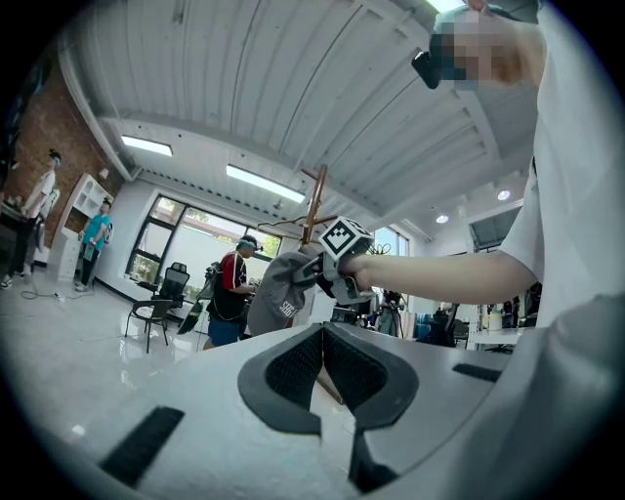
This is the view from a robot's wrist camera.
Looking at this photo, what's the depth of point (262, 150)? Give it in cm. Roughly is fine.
The depth is 172 centimeters.
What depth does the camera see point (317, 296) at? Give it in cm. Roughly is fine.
Close to 329 centimeters.
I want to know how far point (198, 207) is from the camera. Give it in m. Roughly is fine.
Depth: 3.10 meters.
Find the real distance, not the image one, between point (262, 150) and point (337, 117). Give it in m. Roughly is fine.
1.06 meters
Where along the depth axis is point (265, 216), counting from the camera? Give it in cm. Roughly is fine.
352 centimeters or so.
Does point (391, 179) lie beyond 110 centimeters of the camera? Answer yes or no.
Yes.
